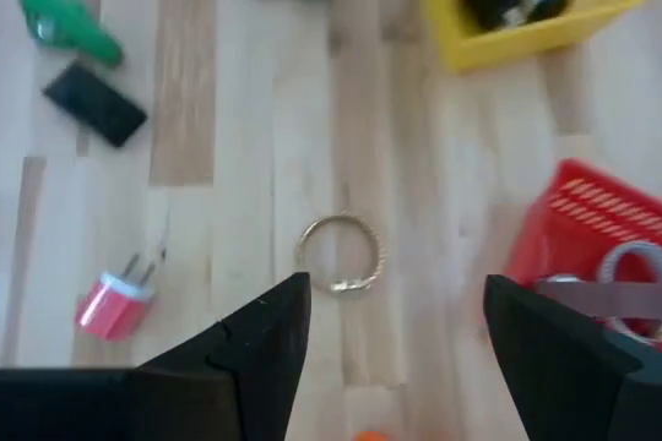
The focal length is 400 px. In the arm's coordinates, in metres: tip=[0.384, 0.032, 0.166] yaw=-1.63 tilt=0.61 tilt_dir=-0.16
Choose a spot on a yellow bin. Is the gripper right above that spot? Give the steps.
Yellow bin: at (473, 48)
Spot straight below the gripper: (356, 309)
Error right in the image ≈ 0.080 m
Error up in the image ≈ 0.179 m
Image right, in the arm's axes = (cos(yaw), sin(yaw)) = (cos(-1.63), sin(-1.63)) = (-0.059, -0.998)
Image up, in the arm's axes = (-sin(yaw), cos(yaw)) = (0.998, -0.059)
Move = error right * image right + error up * image up = 0.080 * (-0.059, -0.998) + 0.179 * (0.998, -0.059) = (0.174, -0.090) m
Target = tip + move = (0.384, 0.032) + (0.174, -0.090) = (0.558, -0.058) m
Distance to move = sqrt(0.174^2 + (-0.090)^2) = 0.196 m
Lined up (within 0.02 m)? 0.196 >= 0.02, so no
